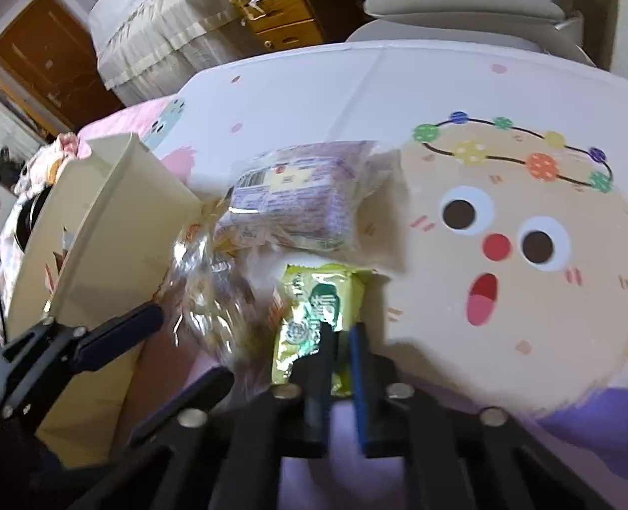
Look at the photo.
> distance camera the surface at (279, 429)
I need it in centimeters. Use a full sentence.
The distance between the lens and the surface at (279, 429) is 6.8 cm.
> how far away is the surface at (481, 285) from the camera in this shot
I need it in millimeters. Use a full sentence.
The surface at (481, 285) is at a depth of 126 mm.
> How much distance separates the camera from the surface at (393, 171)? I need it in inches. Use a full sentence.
The surface at (393, 171) lies at roughly 6.8 in from the camera.
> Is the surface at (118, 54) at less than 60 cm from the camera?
no
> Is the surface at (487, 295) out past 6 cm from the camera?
yes
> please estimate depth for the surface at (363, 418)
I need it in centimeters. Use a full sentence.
The depth of the surface at (363, 418) is 7.1 cm.
